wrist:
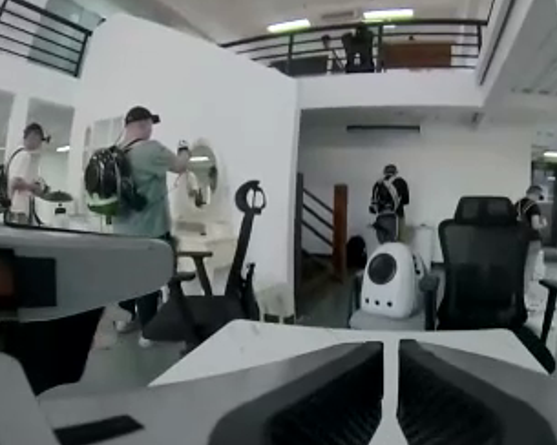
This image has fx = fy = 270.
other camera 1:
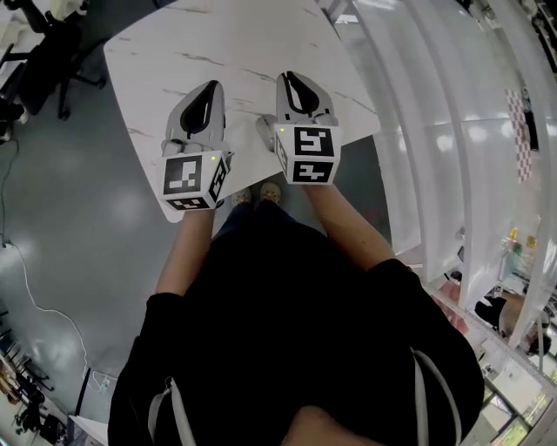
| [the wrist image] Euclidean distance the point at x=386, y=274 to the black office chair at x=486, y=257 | 1.8 feet. |
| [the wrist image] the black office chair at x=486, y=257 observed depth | 3.7 feet. |
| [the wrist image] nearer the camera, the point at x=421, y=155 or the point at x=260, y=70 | The point at x=260, y=70. |
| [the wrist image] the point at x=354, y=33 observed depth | 11.5 feet. |
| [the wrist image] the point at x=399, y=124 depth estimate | 12.9 feet. |
